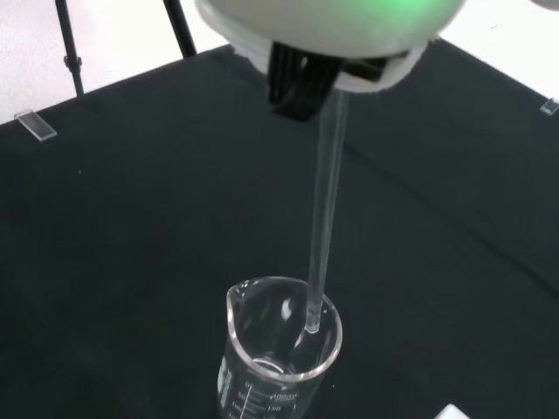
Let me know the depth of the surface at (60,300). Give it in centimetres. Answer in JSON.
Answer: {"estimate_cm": 40.3}
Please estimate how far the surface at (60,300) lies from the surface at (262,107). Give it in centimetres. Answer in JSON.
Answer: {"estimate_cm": 32.2}
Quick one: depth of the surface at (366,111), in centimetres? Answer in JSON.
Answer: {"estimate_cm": 65.4}
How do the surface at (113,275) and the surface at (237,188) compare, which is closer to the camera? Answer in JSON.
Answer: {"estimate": "surface at (113,275)"}
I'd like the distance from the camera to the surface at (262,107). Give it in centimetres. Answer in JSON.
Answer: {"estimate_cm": 62.2}
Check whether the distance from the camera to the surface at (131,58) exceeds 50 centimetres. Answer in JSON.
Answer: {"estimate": true}
